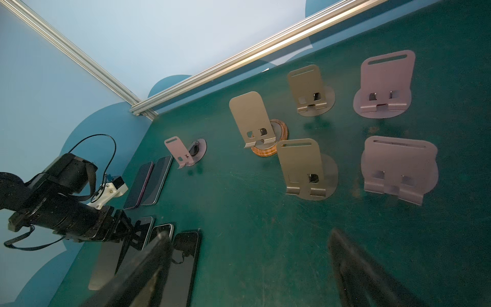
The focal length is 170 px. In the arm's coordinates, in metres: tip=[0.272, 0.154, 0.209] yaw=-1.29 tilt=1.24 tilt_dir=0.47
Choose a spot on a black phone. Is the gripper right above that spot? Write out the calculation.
Black phone: pixel (178, 288)
Where the gripper would land: (320, 276)
Error right in the picture ~ -0.250 m
Error up in the picture ~ -0.003 m
Picture right, in the arm's axes = (cos(yaw), sin(yaw)) = (cos(-1.29), sin(-1.29)) = (0.277, -0.961)
Picture up, in the arm's axes = (-sin(yaw), cos(yaw)) = (0.961, 0.277)
Move = error right * picture right + error up * picture up = -0.250 * (0.277, -0.961) + (-0.003) * (0.961, 0.277) = (-0.072, 0.239) m
Target = tip + move = (0.272, 0.154) + (-0.072, 0.239) = (0.200, 0.393) m
Length of the move = sqrt((-0.072)**2 + 0.239**2) = 0.250 m
Lined up (within 0.02 m)? 0.250 >= 0.02, so no
